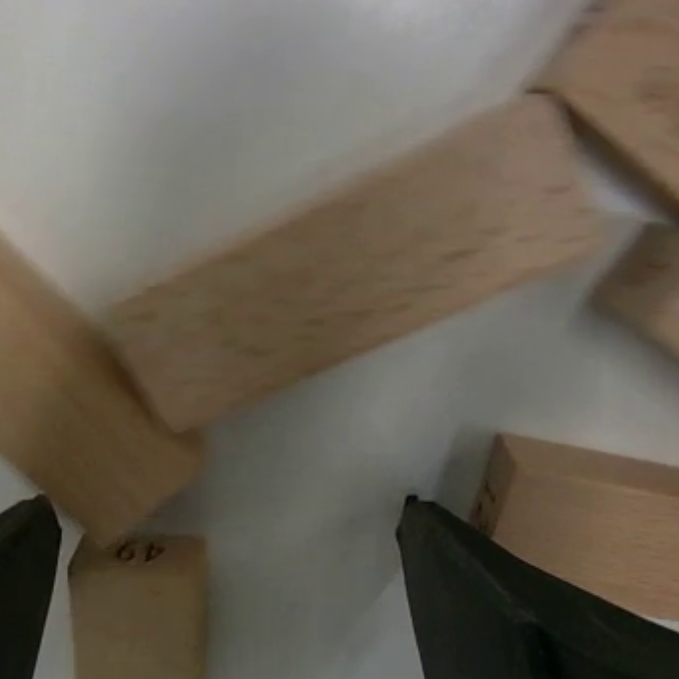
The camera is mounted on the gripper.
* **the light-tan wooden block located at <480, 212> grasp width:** 23 millimeters
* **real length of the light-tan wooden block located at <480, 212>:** 74 millimeters
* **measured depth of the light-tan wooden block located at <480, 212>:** 115 millimeters
